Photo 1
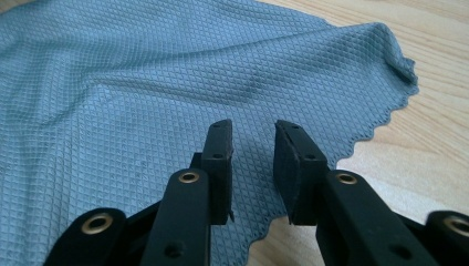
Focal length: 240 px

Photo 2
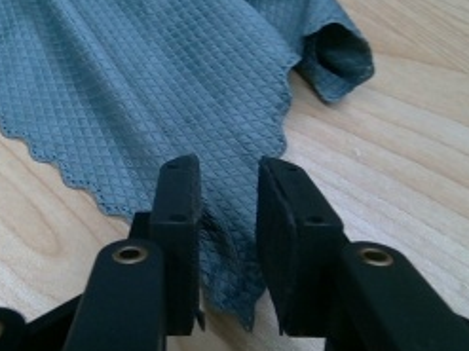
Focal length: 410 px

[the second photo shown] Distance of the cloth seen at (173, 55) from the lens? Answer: 126 millimetres, roughly.
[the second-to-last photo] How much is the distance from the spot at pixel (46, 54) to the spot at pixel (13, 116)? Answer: Close to 48 millimetres.
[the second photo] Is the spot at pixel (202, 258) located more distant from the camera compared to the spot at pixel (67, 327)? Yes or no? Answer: yes
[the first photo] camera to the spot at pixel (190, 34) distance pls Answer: Somewhere near 155 millimetres.
